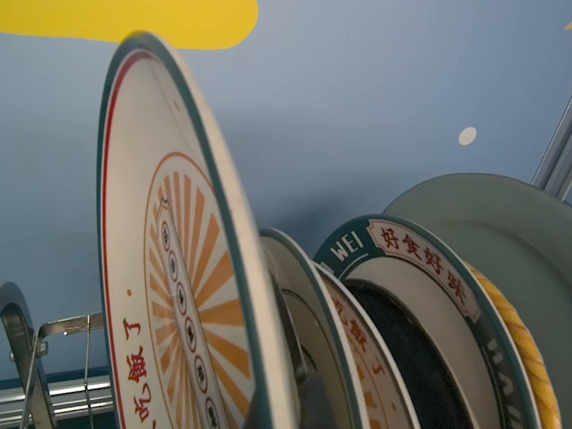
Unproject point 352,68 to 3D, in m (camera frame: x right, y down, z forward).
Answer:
(0.073, -0.153, 0.421)

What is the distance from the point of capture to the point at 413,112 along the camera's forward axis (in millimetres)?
474

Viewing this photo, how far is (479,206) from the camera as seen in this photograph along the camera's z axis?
251 millimetres

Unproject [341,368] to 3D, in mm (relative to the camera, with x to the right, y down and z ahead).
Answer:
(20, 51, 146)

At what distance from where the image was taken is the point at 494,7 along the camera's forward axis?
429 millimetres

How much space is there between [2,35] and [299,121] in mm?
290

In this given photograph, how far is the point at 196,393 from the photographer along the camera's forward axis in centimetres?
16.3

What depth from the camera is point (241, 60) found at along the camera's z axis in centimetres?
38.2

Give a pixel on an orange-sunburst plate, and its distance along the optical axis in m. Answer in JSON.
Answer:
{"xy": [179, 281], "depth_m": 0.166}

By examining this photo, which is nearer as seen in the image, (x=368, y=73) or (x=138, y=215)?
(x=138, y=215)

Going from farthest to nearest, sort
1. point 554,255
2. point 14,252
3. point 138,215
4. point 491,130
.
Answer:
1. point 491,130
2. point 14,252
3. point 554,255
4. point 138,215

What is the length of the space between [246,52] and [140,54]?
0.878ft

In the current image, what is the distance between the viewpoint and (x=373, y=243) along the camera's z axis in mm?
259

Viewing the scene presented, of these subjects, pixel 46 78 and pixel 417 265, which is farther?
pixel 46 78

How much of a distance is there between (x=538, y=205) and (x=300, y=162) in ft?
0.927

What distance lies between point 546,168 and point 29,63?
0.675 m

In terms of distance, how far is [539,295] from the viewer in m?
0.222

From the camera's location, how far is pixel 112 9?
1.067 feet
